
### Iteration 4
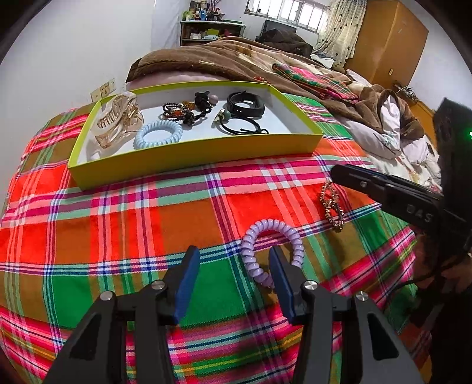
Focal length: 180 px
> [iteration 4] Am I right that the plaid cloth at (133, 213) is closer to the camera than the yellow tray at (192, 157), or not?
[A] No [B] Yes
[B]

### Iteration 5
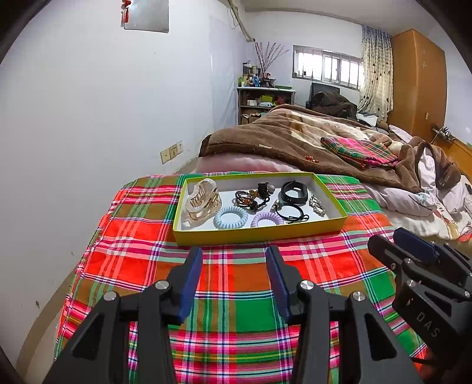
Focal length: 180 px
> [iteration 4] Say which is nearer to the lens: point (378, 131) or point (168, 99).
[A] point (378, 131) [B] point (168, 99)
[B]
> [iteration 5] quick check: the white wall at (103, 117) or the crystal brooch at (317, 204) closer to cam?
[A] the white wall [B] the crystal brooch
[B]

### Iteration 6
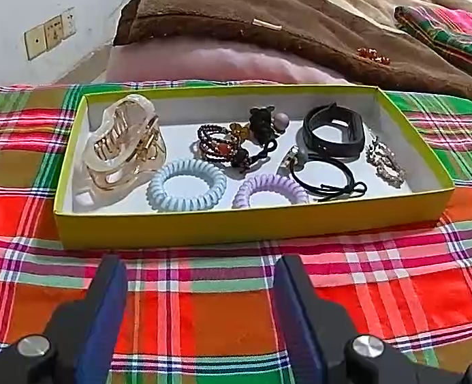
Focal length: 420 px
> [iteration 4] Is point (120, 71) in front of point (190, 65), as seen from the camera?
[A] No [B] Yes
[A]
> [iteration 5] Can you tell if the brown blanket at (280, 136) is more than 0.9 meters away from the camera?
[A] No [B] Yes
[A]
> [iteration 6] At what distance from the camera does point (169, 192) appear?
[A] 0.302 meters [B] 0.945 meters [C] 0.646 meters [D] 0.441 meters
[A]
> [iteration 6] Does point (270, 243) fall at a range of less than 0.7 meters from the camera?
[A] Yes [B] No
[A]
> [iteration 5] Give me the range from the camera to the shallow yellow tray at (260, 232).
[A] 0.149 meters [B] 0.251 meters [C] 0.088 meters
[B]
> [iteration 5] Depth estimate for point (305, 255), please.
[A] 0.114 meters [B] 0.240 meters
[B]
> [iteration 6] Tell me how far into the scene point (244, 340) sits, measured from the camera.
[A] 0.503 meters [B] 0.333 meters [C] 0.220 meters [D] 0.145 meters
[C]
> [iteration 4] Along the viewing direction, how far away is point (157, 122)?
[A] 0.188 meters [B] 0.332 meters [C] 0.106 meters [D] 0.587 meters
[A]
